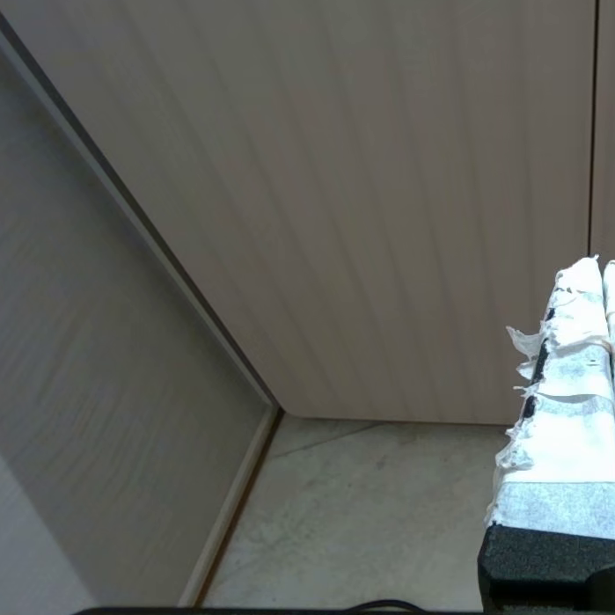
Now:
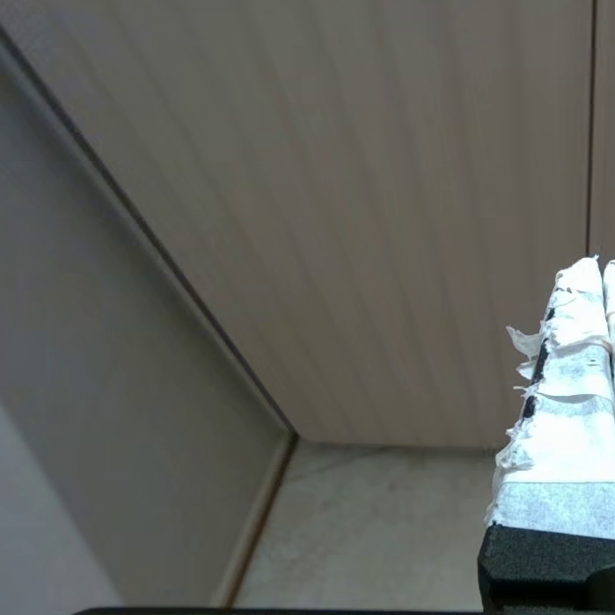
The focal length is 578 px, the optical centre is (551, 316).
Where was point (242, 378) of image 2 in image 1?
[221, 345]
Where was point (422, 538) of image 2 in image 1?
[413, 518]
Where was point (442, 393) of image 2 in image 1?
[433, 360]
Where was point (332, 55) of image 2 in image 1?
out of view
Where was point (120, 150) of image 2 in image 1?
[70, 67]
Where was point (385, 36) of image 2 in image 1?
out of view
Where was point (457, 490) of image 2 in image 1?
[450, 468]
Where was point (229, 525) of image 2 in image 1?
[205, 501]
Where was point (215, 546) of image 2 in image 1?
[189, 523]
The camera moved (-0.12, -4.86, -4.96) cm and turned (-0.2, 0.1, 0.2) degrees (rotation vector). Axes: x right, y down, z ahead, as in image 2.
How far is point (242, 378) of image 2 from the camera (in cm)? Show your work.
Match in image 1: (221, 345)
Lens distortion: small
Without the rotation = (221, 345) rotated by (0.2, -0.1, -0.2) degrees = (220, 344)
Disparity in y = 344 - 378 = -34 px
Pixels from centre = 344 - 316 = 28 px
Depth = (focal length * move down - pixels from centre * move ahead) / disparity = (578 * (-4.86) - 28 * (-4.96)) / (-34) = (-2809.08 - (-138.88)) / (-34) = -2670.2 / (-34) = 78.5 cm
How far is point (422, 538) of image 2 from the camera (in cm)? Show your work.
Match in image 1: (413, 518)
Lens distortion: small
Without the rotation = (413, 518) rotated by (0.2, -0.1, -0.2) degrees = (413, 516)
Disparity in y = 516 - 538 = -22 px
Pixels from centre = 516 - 316 = 200 px
Depth = (focal length * move down - pixels from centre * move ahead) / disparity = (578 * (-4.86) - 200 * (-4.96)) / (-22) = (-2809.08 - (-992)) / (-22) = -1817.08 / (-22) = 82.6 cm
